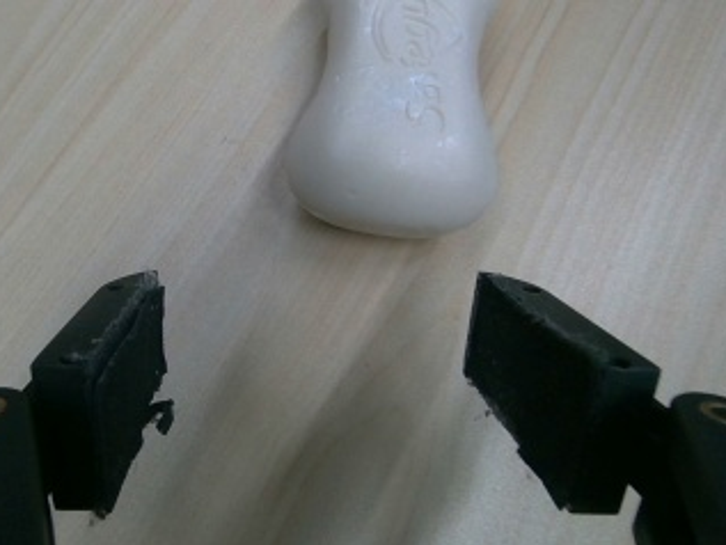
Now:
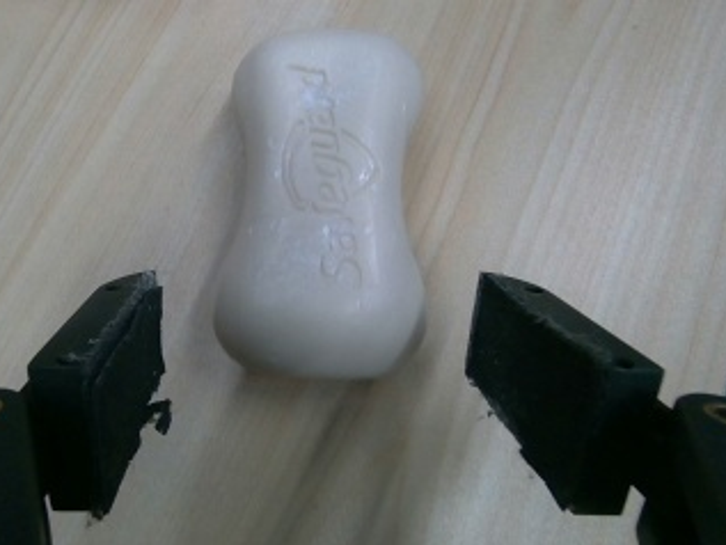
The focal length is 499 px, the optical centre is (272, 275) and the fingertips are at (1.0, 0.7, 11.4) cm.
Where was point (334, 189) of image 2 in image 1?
[421, 47]
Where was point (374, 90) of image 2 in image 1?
out of view
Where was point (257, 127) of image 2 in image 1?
out of view
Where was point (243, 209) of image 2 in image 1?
[327, 66]
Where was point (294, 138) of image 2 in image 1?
[385, 2]
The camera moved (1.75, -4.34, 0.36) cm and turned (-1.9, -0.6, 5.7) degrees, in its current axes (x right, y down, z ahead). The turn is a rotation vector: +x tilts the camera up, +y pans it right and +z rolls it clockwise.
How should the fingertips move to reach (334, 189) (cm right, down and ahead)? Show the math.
Same point in image 1: (421, 47)
Lens distortion: small
With the camera's turn undone = (421, 47) rotated by (1.9, 0.6, -5.7) degrees = (405, 12)
Disparity in y = 12 - 189 = -177 px
Pixels from centre = 12 - 275 = -263 px
Depth = (focal length * move down - pixels from centre * move ahead) / disparity = (499 * (-4.34) - (-263) * 0.36) / (-177) = (-2165.66 - (-94.68)) / (-177) = -2070.98 / (-177) = 11.7 cm
Right of the camera = (x - centre x) * depth / focal length = (334 - 272) * 11.7 / 499 = 1.5 cm
Down from the camera = (y - centre y) * depth / focal length = (189 - 275) * 11.7 / 499 = -2.0 cm
Offset = (right, down, depth) - fingertips = (1.5, -2.0, 11.7) - (1.0, 0.7, 11.4) = (0.5, -2.7, 0.3) cm
Between the fingers? no
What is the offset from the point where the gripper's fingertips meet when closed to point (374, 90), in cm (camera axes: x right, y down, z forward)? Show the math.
Same point in image 1: out of view, so can't triangulate
Depth: about 12.1 cm
Right of the camera = (x - centre x) * depth / focal length = (374 - 272) * 12.1 / 499 = 2.5 cm
Down from the camera = (y - centre y) * depth / focal length = (90 - 275) * 12.1 / 499 = -4.5 cm
Offset = (right, down, depth) - fingertips = (2.5, -4.5, 12.1) - (1.0, 0.7, 11.4) = (1.5, -5.2, 0.7) cm
Between the fingers? no
